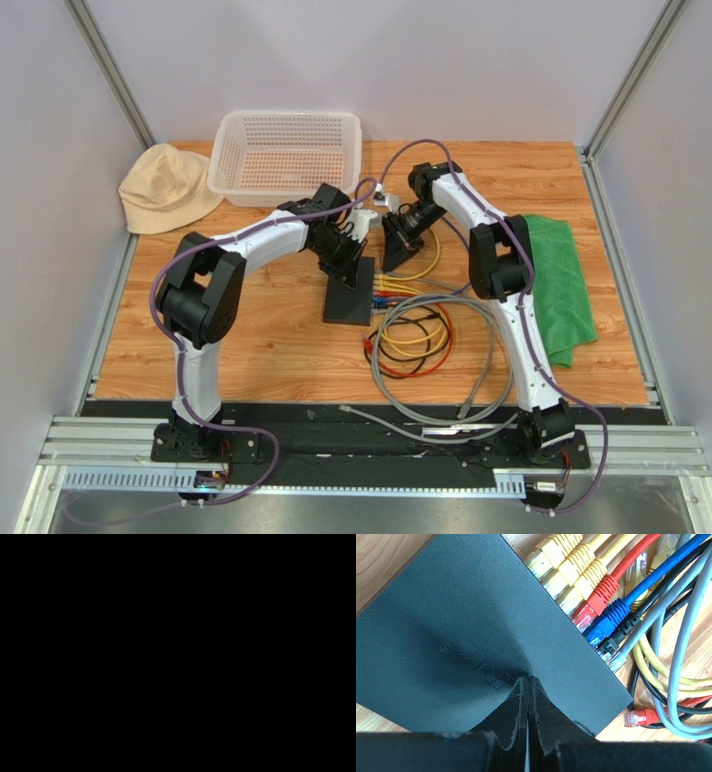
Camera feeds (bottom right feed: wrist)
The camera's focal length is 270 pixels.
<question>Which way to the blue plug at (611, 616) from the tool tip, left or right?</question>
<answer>right</answer>
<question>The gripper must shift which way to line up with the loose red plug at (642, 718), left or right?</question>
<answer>right</answer>
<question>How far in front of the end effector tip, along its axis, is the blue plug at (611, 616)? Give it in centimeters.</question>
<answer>4.1</answer>
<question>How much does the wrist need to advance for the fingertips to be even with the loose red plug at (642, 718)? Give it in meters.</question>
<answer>0.019</answer>
